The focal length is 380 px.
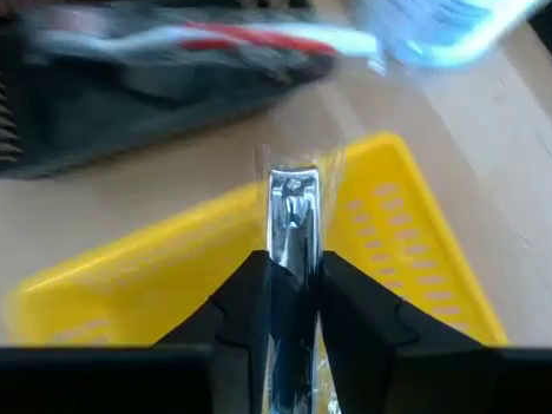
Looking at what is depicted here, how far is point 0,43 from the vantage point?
18.7cm

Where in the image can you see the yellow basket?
[402,264]

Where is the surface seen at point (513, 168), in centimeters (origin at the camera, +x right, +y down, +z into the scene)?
(14.1, -2.3, 23.1)

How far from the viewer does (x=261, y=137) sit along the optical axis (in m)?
0.20

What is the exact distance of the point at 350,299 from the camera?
0.08 m

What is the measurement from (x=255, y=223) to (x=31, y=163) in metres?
0.10

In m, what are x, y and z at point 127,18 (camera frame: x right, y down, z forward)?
(-0.068, -0.087, 0.171)

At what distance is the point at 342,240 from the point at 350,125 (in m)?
0.07

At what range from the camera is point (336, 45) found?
0.486ft

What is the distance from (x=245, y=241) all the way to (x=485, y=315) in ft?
0.34

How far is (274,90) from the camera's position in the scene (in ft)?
0.51

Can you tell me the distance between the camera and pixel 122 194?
185mm

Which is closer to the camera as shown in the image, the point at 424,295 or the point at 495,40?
the point at 424,295

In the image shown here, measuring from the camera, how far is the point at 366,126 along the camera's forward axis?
219 millimetres

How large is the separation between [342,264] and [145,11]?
0.489 feet

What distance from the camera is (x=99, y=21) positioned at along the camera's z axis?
0.17 metres

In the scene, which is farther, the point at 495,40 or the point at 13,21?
the point at 495,40

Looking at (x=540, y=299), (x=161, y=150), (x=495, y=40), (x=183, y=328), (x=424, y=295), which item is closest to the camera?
(x=183, y=328)
